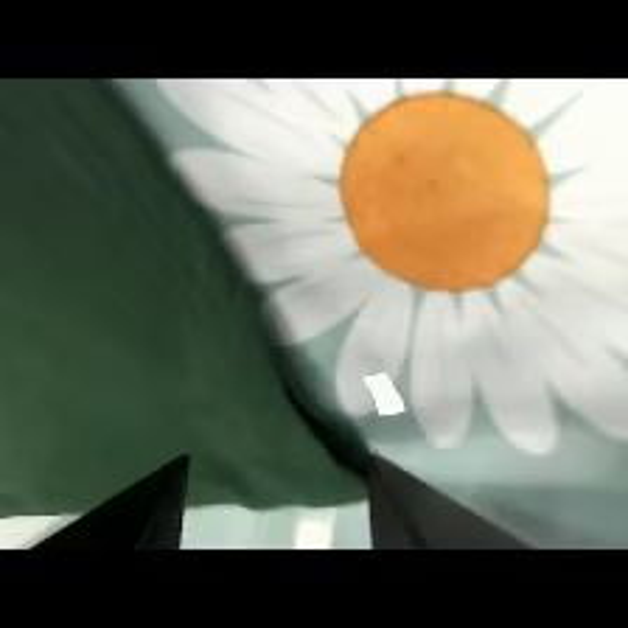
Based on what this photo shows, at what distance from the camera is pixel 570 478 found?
0.458 ft

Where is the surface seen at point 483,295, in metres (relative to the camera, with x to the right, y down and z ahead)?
(0.040, -0.010, 0.121)

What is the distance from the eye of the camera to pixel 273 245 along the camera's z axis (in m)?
0.136

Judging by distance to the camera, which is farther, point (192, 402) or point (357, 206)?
point (192, 402)

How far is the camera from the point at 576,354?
0.394 ft

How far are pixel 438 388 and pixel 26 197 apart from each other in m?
0.109

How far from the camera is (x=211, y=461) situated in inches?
7.87

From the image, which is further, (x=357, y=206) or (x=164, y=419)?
(x=164, y=419)

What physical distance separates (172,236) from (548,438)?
93 mm

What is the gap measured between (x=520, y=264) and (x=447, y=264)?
0.042 feet

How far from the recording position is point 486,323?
0.124 m

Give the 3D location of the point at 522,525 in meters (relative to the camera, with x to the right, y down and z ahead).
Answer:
(0.061, 0.043, 0.156)

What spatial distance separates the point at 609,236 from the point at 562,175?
0.013 m

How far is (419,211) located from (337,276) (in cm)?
2.4

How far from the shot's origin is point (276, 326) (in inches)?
5.89

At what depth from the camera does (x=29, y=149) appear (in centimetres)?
15.0

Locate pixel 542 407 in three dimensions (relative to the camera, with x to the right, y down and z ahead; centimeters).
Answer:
(5.5, 1.2, 13.1)

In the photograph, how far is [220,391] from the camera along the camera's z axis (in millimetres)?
175

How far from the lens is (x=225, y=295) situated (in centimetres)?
15.0

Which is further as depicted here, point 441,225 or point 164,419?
point 164,419

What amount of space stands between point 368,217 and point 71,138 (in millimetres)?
69
